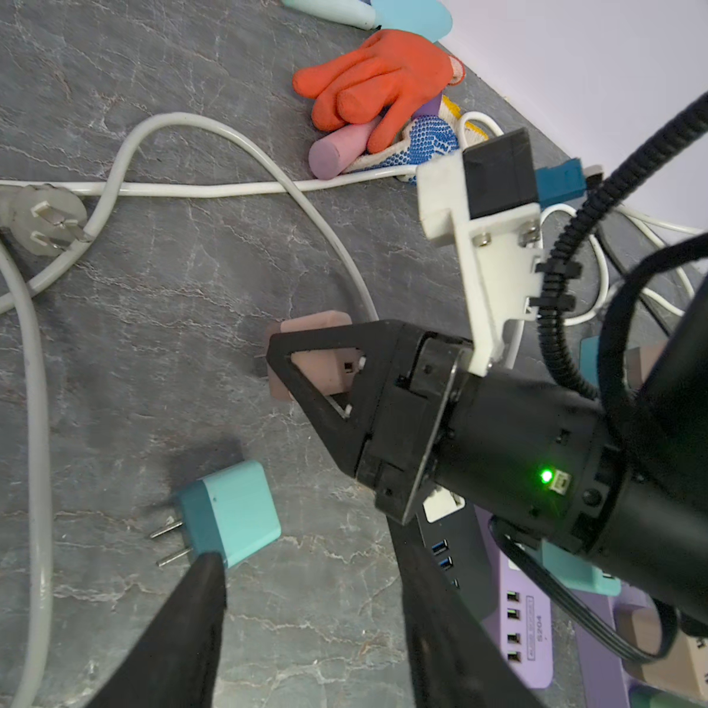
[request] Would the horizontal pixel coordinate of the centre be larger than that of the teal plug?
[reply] yes
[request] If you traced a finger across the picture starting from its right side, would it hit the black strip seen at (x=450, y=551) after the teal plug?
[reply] no
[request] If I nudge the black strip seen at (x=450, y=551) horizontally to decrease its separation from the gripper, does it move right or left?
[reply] left
